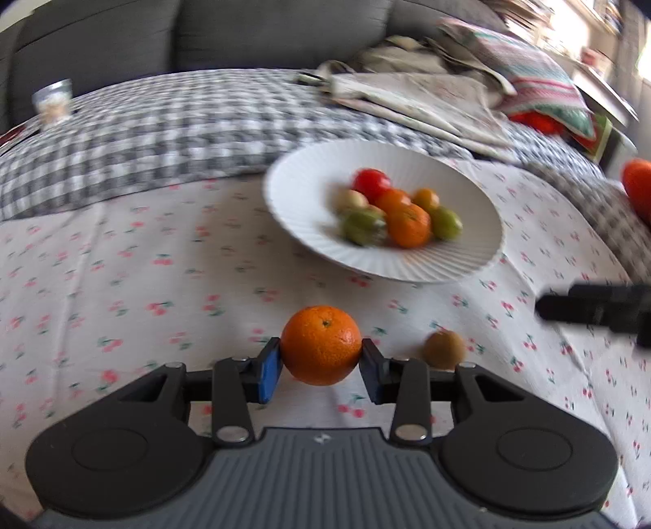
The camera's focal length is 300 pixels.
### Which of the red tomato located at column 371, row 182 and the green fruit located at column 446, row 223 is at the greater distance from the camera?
The red tomato.

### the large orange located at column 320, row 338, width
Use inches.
1.4 inches.

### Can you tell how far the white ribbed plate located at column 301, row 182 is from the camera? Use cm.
27.8 centimetres.

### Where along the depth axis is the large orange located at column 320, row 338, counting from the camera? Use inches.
5.1 inches.

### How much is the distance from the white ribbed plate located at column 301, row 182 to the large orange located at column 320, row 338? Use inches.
7.4 inches.

